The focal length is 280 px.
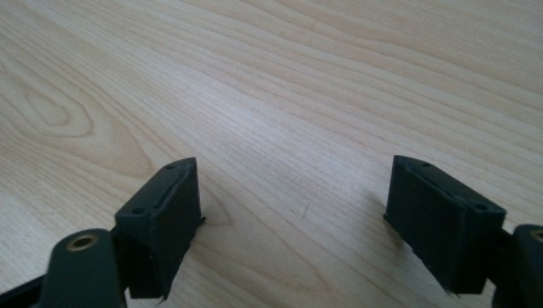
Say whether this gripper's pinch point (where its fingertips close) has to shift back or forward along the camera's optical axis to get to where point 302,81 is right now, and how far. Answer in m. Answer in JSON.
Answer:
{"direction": "forward", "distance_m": 0.027}

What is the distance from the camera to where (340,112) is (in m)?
0.129

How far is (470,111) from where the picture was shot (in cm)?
13.0

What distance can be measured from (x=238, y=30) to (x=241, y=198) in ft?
0.331

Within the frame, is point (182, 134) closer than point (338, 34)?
Yes

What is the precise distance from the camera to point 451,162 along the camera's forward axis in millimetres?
117

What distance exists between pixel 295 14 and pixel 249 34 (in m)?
0.032

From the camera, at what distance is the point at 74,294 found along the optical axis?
0.149 feet

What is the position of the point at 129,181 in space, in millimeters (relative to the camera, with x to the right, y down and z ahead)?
(-57, 11, 112)

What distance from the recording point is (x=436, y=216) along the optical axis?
6.7cm

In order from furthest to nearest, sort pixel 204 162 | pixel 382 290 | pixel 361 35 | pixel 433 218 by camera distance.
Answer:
pixel 361 35, pixel 204 162, pixel 382 290, pixel 433 218

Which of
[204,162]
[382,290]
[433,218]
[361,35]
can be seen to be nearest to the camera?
[433,218]

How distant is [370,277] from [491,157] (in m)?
0.076

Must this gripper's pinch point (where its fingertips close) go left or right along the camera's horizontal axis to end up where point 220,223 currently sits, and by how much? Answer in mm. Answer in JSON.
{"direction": "left", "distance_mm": 27}

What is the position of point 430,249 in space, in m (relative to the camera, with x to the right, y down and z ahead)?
(0.040, 0.024, 0.069)

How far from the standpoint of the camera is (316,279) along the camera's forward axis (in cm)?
9.4

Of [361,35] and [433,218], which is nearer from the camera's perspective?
[433,218]

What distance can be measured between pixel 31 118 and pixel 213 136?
0.085 meters

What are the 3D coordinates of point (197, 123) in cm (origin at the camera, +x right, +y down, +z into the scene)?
(-3.3, -1.4, 12.6)

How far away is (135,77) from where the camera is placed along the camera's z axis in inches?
5.52

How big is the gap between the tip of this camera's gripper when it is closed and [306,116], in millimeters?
30

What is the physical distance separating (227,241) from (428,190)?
0.067 meters

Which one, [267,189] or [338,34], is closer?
[267,189]

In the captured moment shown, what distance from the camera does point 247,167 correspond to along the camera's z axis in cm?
11.5

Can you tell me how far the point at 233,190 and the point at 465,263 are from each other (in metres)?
0.076

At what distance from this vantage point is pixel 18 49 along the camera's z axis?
0.493 feet

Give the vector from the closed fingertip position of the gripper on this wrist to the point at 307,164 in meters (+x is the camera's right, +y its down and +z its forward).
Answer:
(0.006, -0.002, 0.003)
